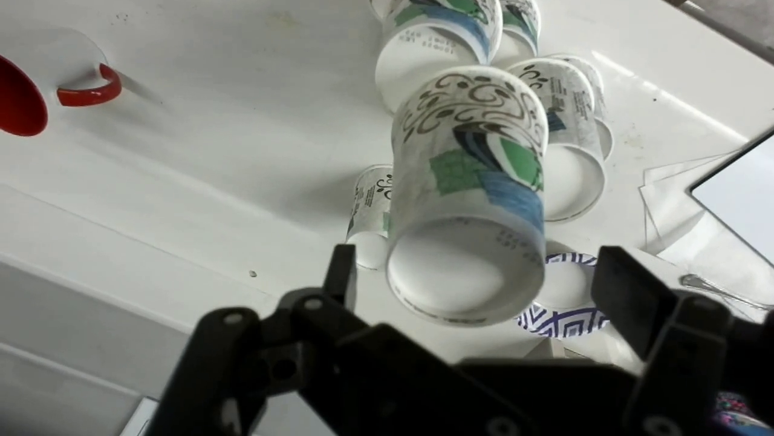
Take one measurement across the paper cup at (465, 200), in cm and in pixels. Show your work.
Actual size ≈ 13.2 cm
Endpoints: (464, 325), (468, 67)
Apparent size = √((468 − 464)² + (325 − 67)²) = 258 px
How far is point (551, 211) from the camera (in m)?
0.293
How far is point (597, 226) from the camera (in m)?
0.547
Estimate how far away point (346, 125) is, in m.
0.513
